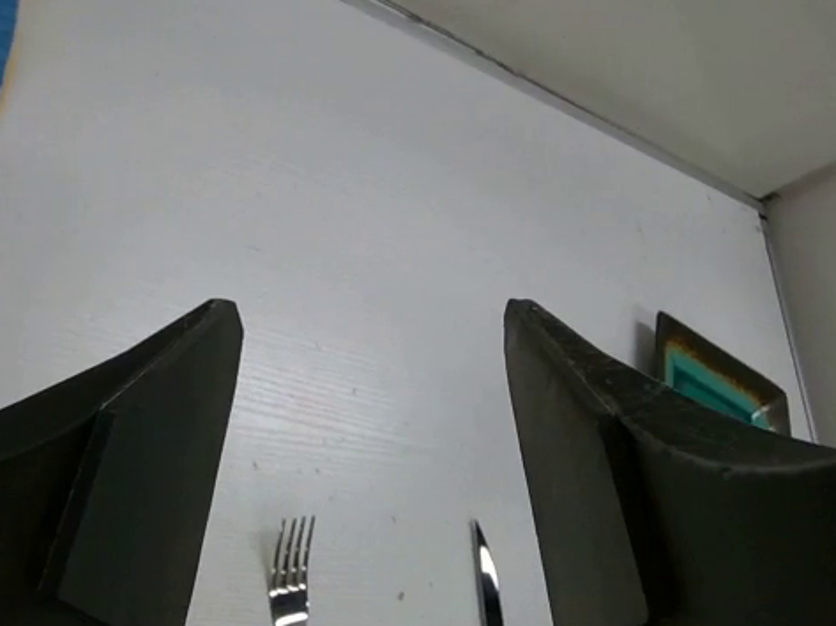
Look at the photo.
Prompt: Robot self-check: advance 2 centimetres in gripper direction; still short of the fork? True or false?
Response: True

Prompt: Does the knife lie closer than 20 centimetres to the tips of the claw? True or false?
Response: False

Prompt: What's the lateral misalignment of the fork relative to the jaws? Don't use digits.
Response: Left by six centimetres

